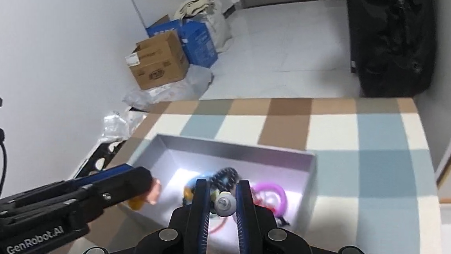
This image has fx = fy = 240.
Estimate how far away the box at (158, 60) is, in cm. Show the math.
Physical size ≈ 29.2 cm
Edges: (131, 72), (183, 51)
Size in the image = √((183 − 131)² + (72 − 51)²) = 56 px
Distance = focal length × physical size / size in the image = 240 × 29.2 / 56 = 125.1 cm
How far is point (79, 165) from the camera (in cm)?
99.9
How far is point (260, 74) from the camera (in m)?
1.272
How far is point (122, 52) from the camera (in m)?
1.200
